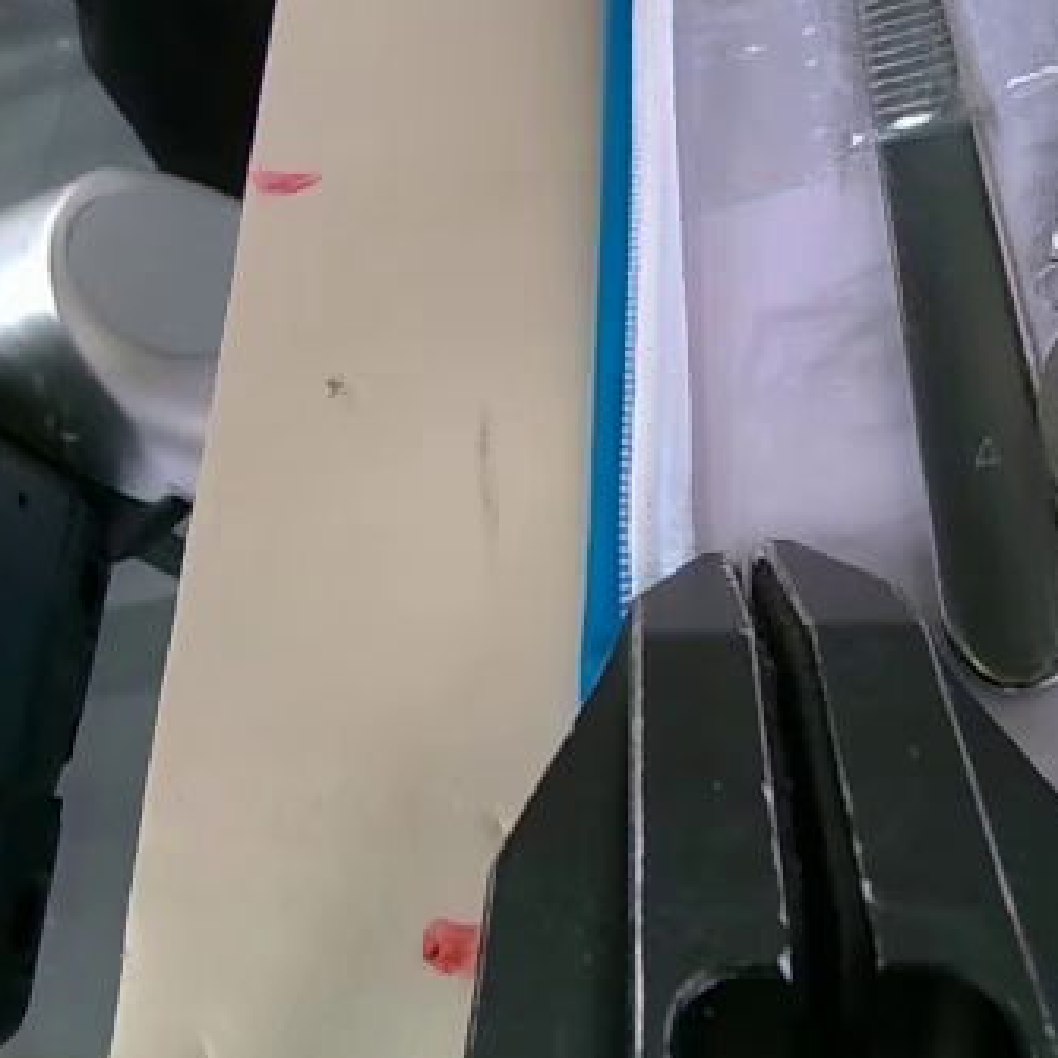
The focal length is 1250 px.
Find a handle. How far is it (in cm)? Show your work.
Location: (1015, 611)
Endpoints: (916, 422), (1034, 399)
Size in pixels = sqrt((1034 - 916)^2 + (422 - 399)^2) = 120 px
Physical size ≈ 1.0 cm
Depth = focal length * physical size / size in pixels = 1250 * 1.0 / 120 = 10.4 cm
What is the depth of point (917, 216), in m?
0.123
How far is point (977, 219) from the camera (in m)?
0.120
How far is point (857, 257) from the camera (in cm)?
12.4
